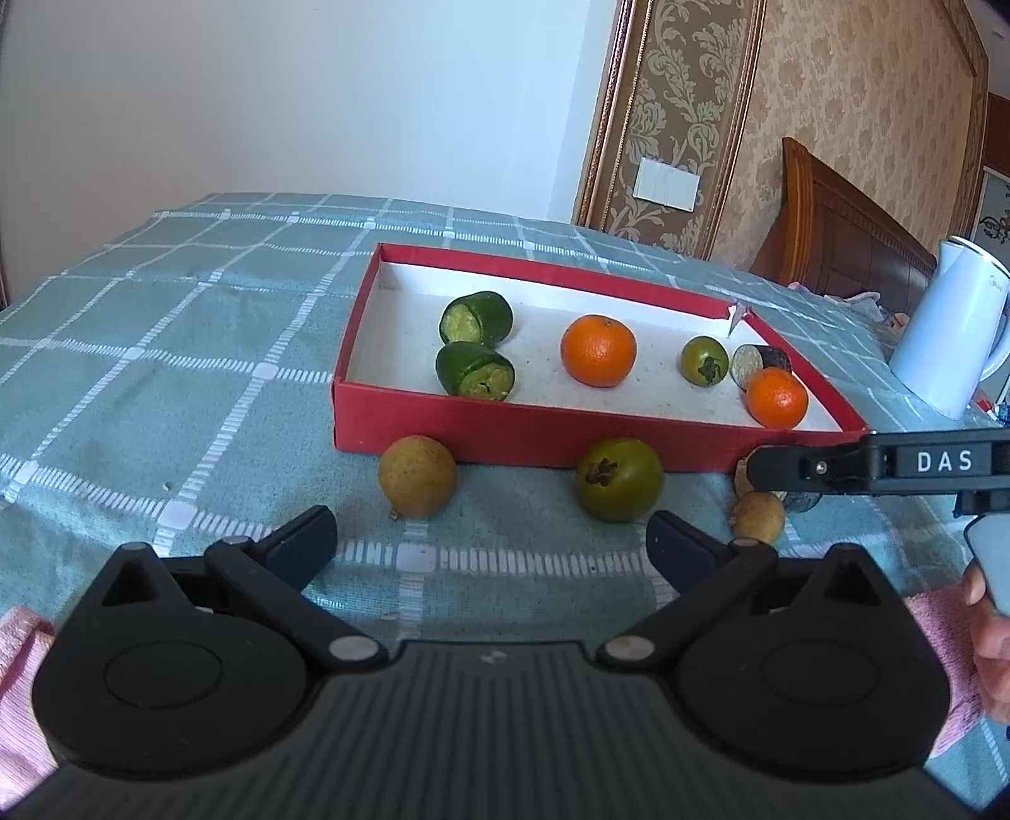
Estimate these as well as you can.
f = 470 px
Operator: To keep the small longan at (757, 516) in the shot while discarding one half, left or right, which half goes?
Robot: Left
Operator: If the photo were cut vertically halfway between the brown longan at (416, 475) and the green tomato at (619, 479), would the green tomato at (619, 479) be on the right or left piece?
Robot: Right
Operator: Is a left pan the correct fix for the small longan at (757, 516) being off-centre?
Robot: No
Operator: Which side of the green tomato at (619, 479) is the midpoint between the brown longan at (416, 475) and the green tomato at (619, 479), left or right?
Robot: Left
